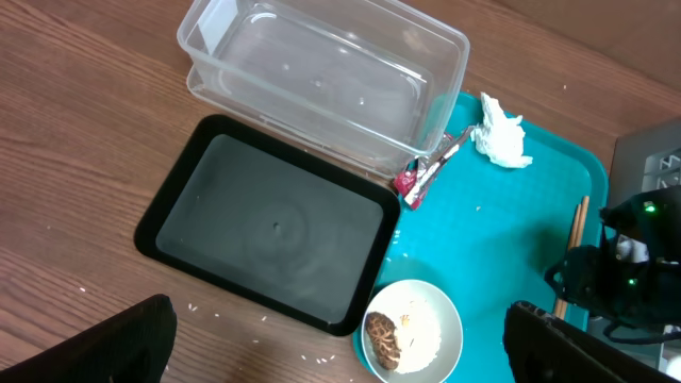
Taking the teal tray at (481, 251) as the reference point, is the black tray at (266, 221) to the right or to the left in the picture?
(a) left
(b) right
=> a
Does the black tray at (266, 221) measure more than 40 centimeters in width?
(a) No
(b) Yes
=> a
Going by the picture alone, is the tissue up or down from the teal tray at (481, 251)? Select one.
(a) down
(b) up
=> b
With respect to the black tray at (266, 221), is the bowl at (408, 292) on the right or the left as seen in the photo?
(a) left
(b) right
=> b
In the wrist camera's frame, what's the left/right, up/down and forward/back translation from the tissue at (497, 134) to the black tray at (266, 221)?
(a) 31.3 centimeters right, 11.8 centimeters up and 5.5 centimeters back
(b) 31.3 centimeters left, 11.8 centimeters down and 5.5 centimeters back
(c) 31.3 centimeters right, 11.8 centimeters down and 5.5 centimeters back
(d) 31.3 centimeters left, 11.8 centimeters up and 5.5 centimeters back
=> b
